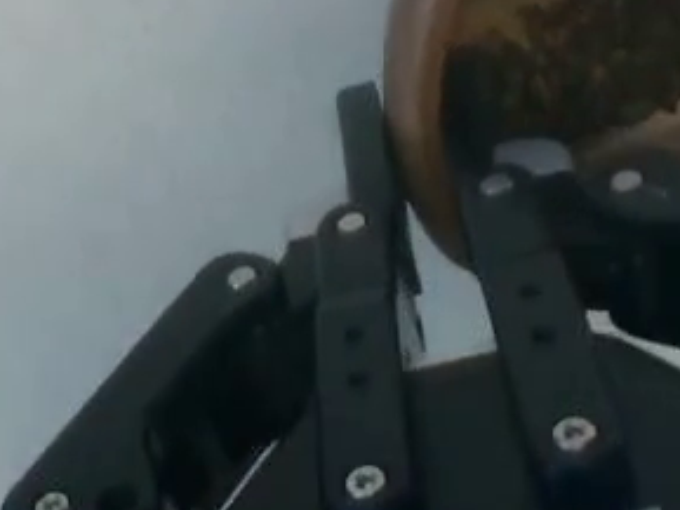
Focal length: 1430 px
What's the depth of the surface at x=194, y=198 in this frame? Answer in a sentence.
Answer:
I'd say 0.445 metres.
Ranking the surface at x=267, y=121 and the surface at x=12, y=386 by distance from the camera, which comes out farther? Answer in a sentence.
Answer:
The surface at x=12, y=386 is more distant.
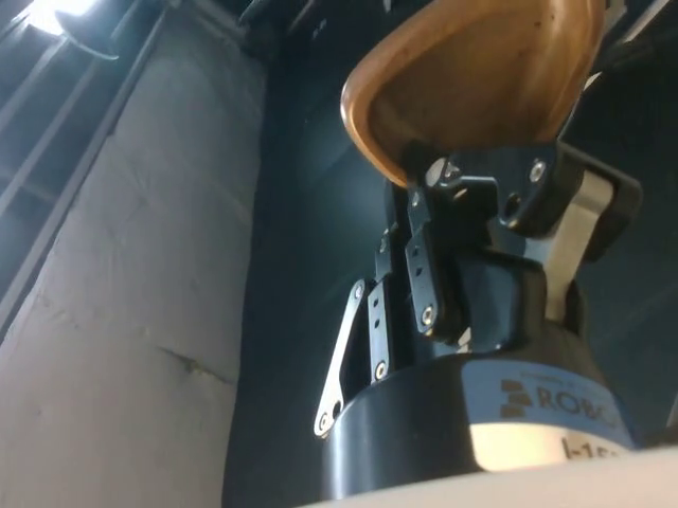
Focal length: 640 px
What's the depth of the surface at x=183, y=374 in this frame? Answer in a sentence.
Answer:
I'd say 2.299 metres.
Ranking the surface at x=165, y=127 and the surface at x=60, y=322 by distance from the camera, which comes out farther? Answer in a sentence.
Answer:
The surface at x=165, y=127 is more distant.
